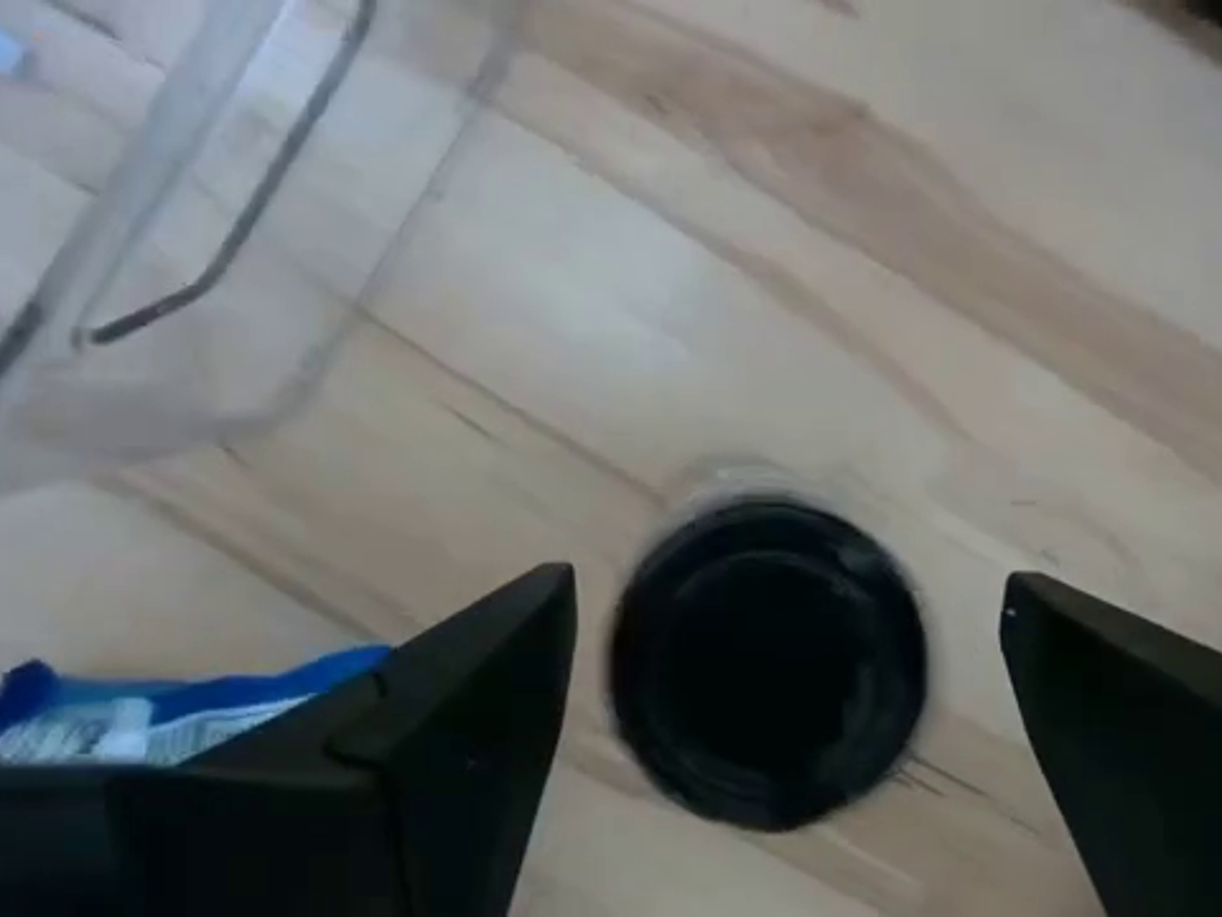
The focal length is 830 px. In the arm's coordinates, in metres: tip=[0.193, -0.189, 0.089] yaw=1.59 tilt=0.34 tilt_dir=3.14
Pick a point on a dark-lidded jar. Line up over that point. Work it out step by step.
Dark-lidded jar: pixel (767, 666)
Where the gripper would land: (794, 603)
Offset right in the image ≈ -0.004 m
Offset up in the image ≈ -0.008 m
Image right, in the arm's axes = (cos(yaw), sin(yaw)) = (cos(1.59), sin(1.59)) = (-0.019, 1.000)
Image up, in the arm's axes = (-sin(yaw), cos(yaw)) = (-1.000, -0.019)
Move = offset right × image right + offset up × image up = -0.004 × (-0.019, 1.000) + (-0.008) × (-1.000, -0.019) = (0.008, -0.004) m
New position = tip + move = (0.193, -0.189) + (0.008, -0.004) = (0.201, -0.193) m
Distance to move = √(0.008² + (-0.004)²) = 0.009 m
Already lined up (within 0.02 m)? 0.009 < 0.02, so yes
